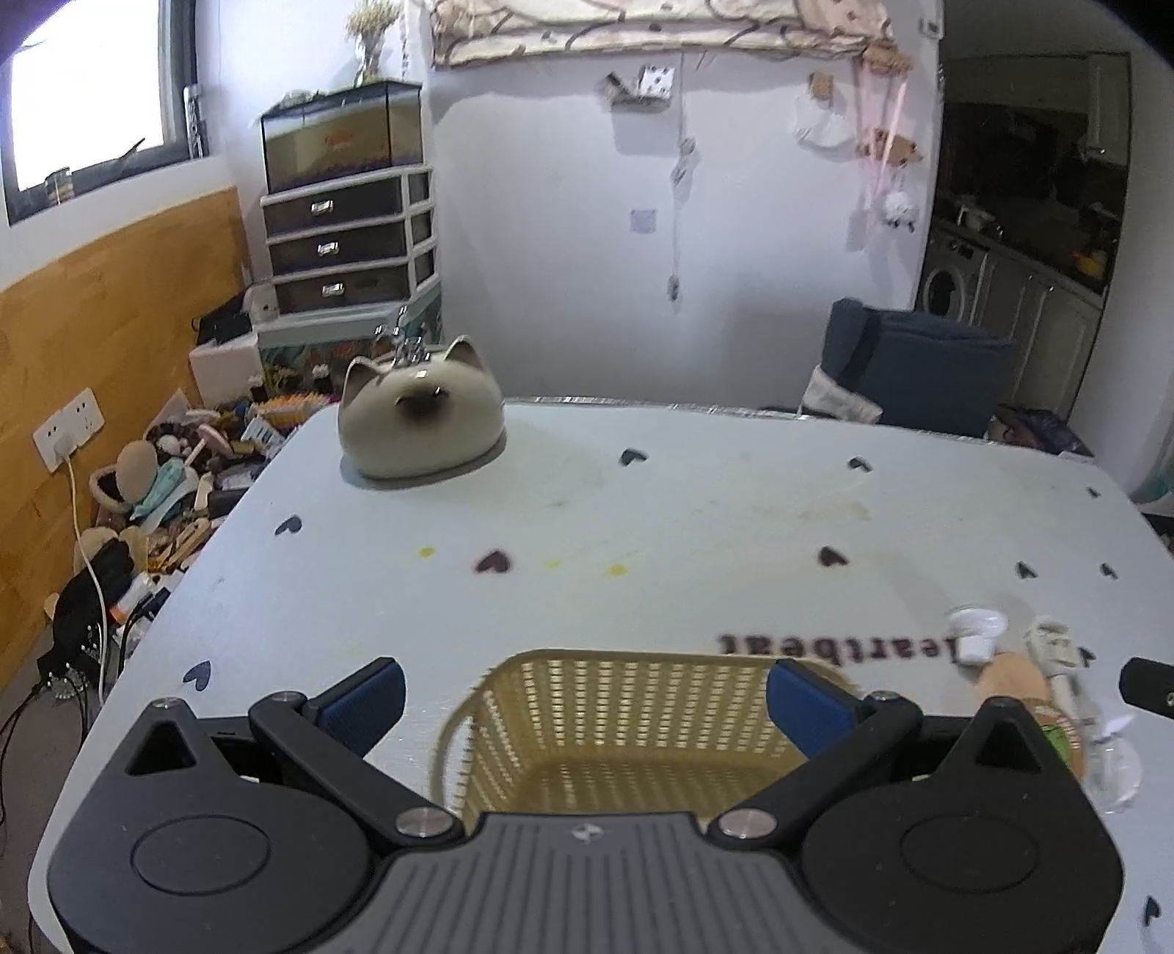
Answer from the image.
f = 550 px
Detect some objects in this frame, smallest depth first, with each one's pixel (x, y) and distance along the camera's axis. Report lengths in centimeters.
beige plastic basket: [553, 732]; 31.0 cm
cat-shaped tissue box: [439, 414]; 51.8 cm
dark blue chair: [925, 371]; 76.9 cm
glass fish tank: [377, 125]; 79.7 cm
white wall socket: [654, 82]; 83.7 cm
black drawer cabinet: [382, 197]; 87.8 cm
black drawer cabinet: [384, 241]; 94.0 cm
black drawer cabinet: [365, 286]; 99.3 cm
white washing machine: [952, 276]; 226.4 cm

